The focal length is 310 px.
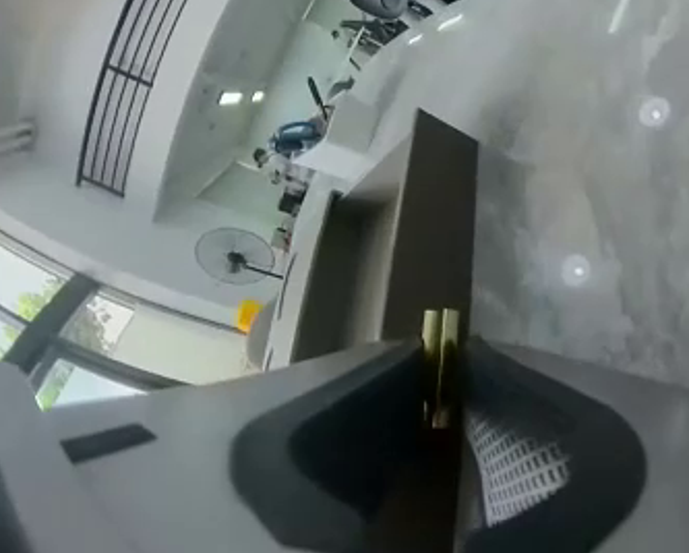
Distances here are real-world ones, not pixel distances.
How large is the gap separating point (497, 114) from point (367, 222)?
147 millimetres

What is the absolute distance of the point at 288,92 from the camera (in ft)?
20.484

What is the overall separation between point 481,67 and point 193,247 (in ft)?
14.787

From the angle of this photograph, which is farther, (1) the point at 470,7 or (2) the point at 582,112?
(1) the point at 470,7

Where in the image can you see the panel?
(441, 216)

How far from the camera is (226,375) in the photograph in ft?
10.897

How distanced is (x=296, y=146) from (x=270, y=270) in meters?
2.977

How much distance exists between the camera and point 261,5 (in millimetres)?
3844

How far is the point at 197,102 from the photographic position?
4.000 meters

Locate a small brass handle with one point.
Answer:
(437,340)

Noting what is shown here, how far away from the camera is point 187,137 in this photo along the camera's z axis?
4.287 m

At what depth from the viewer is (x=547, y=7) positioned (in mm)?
107

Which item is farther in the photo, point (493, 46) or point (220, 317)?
point (220, 317)

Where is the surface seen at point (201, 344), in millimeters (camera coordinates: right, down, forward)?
(-1527, 755, 3505)

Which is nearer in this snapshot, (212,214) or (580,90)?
(580,90)

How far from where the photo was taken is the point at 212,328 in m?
3.730

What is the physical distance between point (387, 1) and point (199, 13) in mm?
2656

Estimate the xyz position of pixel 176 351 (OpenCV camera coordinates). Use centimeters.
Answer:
(-171.2, 79.6, 330.5)

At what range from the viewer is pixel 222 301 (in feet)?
12.050
